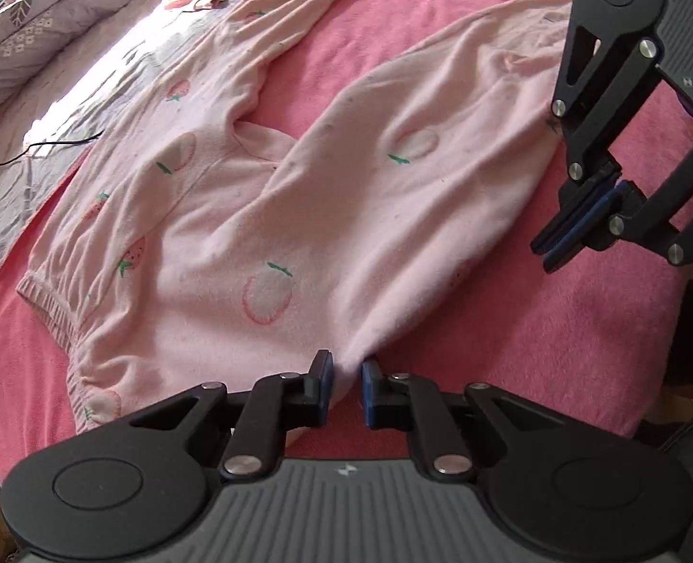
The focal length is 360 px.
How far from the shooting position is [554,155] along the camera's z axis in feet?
0.616

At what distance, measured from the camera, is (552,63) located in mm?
203

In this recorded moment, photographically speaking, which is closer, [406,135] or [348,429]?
[348,429]

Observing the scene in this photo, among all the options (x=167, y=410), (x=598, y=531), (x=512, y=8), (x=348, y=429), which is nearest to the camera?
(x=598, y=531)

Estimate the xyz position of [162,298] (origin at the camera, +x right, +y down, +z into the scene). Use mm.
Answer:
(-114, 11, 201)

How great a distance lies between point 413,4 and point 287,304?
35.8cm

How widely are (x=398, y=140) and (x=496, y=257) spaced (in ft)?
0.310

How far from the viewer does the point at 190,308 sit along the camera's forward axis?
0.195 meters

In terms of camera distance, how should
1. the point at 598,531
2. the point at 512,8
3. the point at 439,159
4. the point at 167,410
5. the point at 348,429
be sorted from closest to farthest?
the point at 598,531, the point at 167,410, the point at 348,429, the point at 439,159, the point at 512,8

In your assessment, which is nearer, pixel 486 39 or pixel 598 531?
pixel 598 531

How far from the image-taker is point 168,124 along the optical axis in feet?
0.926

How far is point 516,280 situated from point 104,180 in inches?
13.67

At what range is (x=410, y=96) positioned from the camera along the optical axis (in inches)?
8.61

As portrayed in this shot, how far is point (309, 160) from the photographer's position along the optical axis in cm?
20.7

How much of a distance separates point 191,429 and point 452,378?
131mm

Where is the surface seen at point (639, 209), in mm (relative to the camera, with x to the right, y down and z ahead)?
(84, -20, 76)

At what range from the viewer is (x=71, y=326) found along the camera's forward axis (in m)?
0.216

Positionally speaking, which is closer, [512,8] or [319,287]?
[319,287]

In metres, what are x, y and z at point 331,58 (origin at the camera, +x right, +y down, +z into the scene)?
(-0.014, -0.203, 0.283)

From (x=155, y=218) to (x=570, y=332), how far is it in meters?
0.269

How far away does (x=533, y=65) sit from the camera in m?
0.207

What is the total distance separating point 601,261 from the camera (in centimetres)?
17.3

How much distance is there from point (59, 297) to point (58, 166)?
0.739 ft
